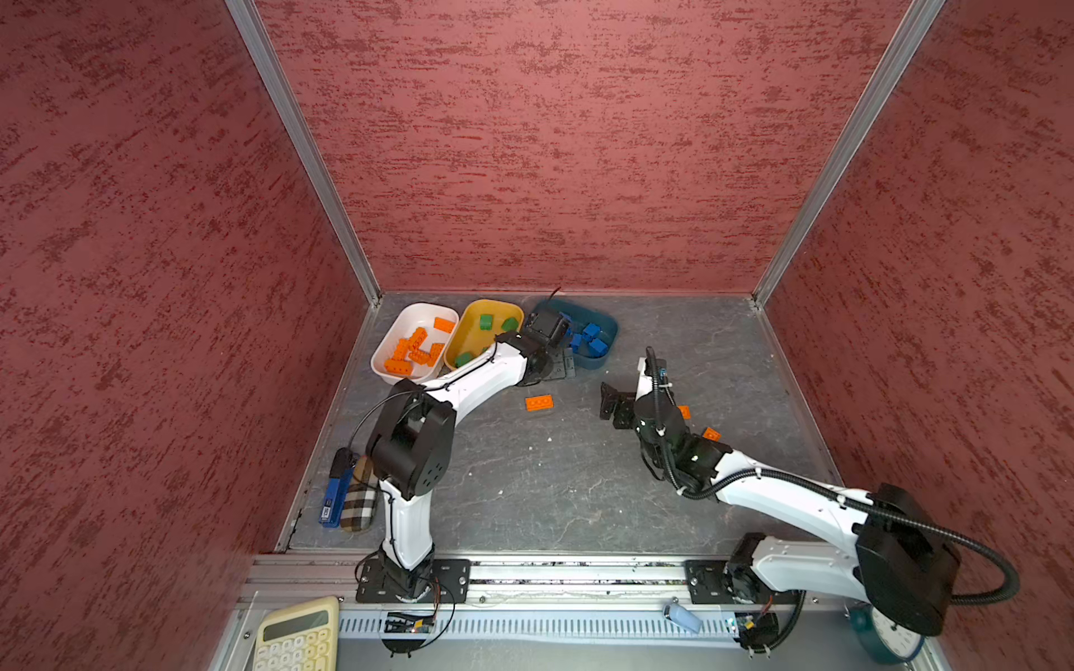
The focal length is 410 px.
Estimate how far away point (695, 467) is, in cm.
60.2
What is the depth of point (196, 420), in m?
0.65
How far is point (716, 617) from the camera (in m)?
0.73
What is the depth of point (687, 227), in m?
1.08
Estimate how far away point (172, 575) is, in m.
0.61
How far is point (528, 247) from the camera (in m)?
1.13
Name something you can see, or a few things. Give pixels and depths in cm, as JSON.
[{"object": "plaid pouch", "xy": [359, 510], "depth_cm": 80.3}, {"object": "blue stapler", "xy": [336, 491], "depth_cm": 82.7}, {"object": "yellow plastic bin", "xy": [477, 324], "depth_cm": 116.2}, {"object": "cream calculator", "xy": [301, 636], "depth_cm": 69.0}, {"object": "small blue cylinder", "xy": [675, 612], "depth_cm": 69.4}]
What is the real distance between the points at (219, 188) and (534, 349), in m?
0.60
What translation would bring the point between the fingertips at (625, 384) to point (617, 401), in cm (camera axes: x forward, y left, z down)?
-8.7, 3.0, 1.9
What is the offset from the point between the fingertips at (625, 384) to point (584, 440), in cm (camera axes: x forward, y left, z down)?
10.6, 7.4, 14.3
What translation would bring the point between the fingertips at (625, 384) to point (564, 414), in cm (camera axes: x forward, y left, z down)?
15.0, 12.1, 9.0
